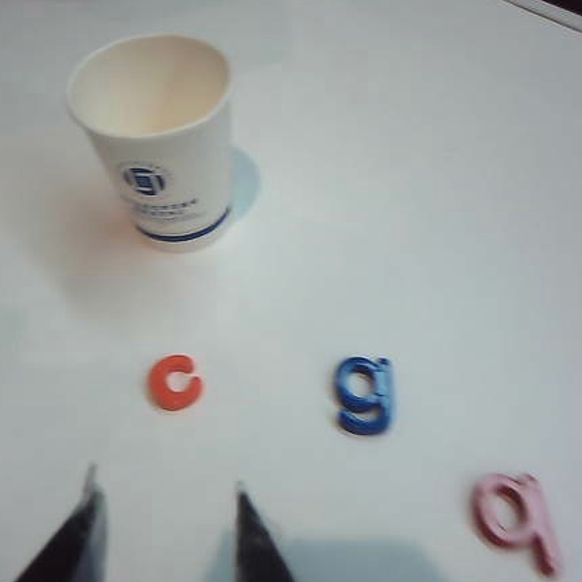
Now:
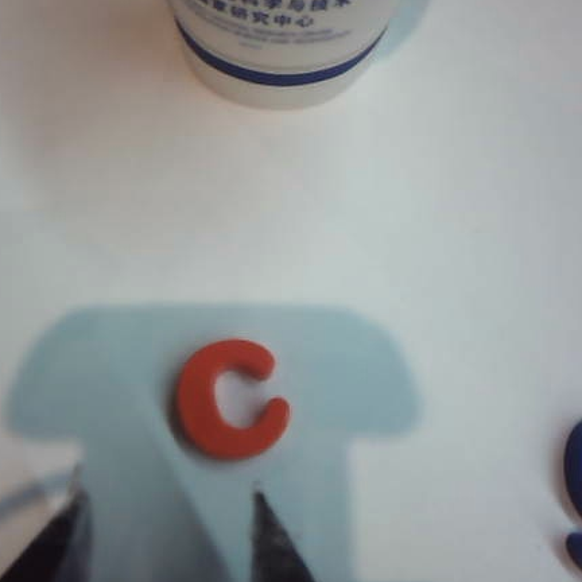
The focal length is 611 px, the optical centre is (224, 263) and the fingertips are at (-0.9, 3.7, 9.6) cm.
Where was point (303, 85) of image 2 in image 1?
[196, 238]
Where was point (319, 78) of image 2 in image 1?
[202, 234]
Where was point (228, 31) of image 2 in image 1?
[153, 222]
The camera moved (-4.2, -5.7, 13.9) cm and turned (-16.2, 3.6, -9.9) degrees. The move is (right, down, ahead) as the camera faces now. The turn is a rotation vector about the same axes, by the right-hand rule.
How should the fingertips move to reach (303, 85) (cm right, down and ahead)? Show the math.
Match in image 1: (196, 238)
Lens distortion: small
Without the rotation = (196, 238) rotated by (16.2, -3.6, 9.9) degrees = (175, 50)
Shift in x = 175 - 303 = -128 px
Pixels from centre = 175 - 224 = -49 px
Depth = (focal length · move right - pixels from centre · move ahead) / shift = (611 · (-4.2) - (-49) · 13.9) / (-128) = (-2566.2 - (-681.1)) / (-128) = -1885.1 / (-128) = 14.7 cm
Right of the camera = (x - centre x) · depth / focal length = (303 - 224) · 14.7 / 611 = 1.9 cm
Down from the camera = (y - centre y) · depth / focal length = (85 - 263) · 14.7 / 611 = -4.3 cm
Offset = (right, down, depth) - fingertips = (1.9, -4.3, 14.7) - (-0.9, 3.7, 9.6) = (2.8, -8.0, 5.1) cm
Between the fingers? no
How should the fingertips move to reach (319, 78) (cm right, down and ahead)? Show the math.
Match in image 1: (202, 234)
Lens distortion: small
Without the rotation = (202, 234) rotated by (16.2, -3.6, 9.9) degrees = (182, 47)
Shift in x = 182 - 319 = -137 px
Pixels from centre = 182 - 224 = -42 px
Depth = (focal length · move right - pixels from centre · move ahead) / shift = (611 · (-4.2) - (-42) · 13.9) / (-137) = (-2566.2 - (-583.8)) / (-137) = -1982.4 / (-137) = 14.5 cm
Right of the camera = (x - centre x) · depth / focal length = (319 - 224) · 14.5 / 611 = 2.3 cm
Down from the camera = (y - centre y) · depth / focal length = (78 - 263) · 14.5 / 611 = -4.4 cm
Offset = (right, down, depth) - fingertips = (2.3, -4.4, 14.5) - (-0.9, 3.7, 9.6) = (3.2, -8.1, 4.9) cm
Between the fingers? no
